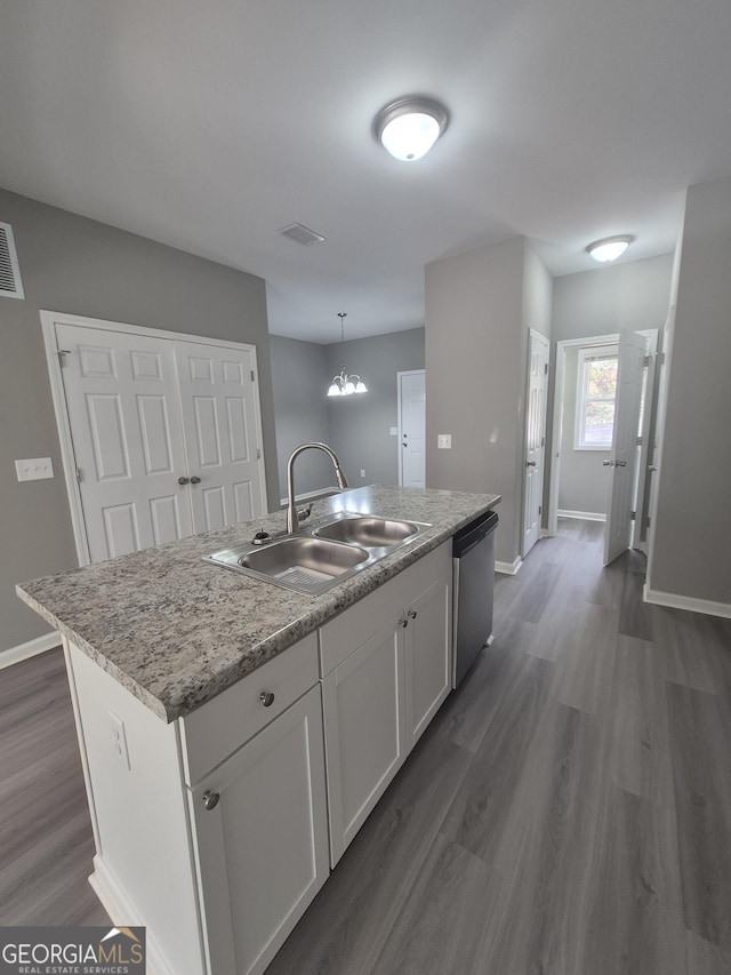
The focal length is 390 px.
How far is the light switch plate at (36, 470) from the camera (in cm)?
244.7
